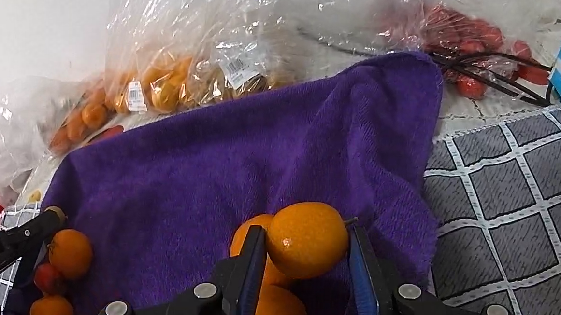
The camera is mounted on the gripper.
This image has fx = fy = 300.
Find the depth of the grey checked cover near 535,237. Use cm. About 12.3 cm.
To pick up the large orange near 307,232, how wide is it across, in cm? About 3.1 cm.
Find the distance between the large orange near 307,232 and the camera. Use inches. About 4.2 in.
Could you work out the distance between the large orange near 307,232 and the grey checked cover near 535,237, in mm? About 126 mm.
